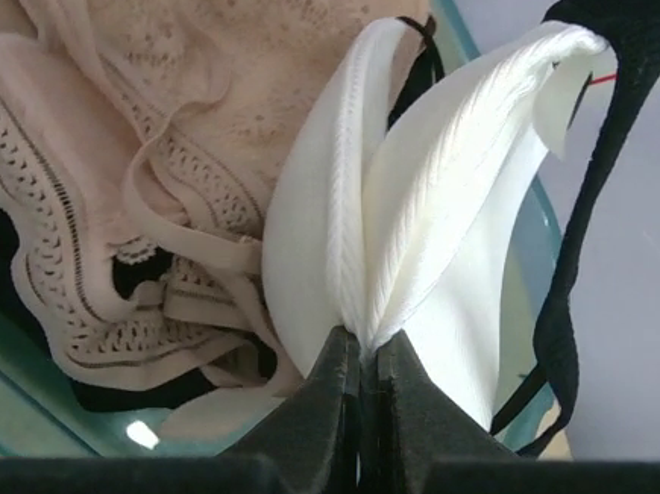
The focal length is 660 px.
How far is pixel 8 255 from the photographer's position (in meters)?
0.187

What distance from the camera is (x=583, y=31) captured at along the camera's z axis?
0.128 metres

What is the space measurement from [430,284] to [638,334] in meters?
0.412

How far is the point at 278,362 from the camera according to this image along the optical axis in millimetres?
195

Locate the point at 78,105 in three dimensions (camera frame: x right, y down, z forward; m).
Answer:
(-0.068, -0.038, 0.185)

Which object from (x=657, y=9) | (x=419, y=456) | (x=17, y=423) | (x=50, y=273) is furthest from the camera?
(x=17, y=423)

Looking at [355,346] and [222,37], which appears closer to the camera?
[355,346]

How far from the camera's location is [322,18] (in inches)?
9.09

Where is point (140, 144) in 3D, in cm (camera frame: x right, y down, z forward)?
(-5.3, -2.9, 19.2)

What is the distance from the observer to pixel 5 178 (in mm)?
172

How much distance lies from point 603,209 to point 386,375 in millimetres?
401

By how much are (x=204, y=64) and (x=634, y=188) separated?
334 mm

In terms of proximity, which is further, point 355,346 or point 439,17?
point 439,17

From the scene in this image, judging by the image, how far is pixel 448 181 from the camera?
131 mm

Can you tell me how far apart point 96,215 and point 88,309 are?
0.079ft

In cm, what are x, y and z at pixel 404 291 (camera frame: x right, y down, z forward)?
(1.5, 0.9, 13.0)

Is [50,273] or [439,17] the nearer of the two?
[50,273]

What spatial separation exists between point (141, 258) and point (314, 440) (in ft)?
0.355

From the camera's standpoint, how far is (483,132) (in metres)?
0.131

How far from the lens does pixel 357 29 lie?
23.4 centimetres

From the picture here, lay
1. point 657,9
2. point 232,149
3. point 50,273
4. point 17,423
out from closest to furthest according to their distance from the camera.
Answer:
point 657,9 → point 50,273 → point 232,149 → point 17,423

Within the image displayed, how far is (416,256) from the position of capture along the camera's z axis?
0.130 metres

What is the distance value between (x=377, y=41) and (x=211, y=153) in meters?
0.065
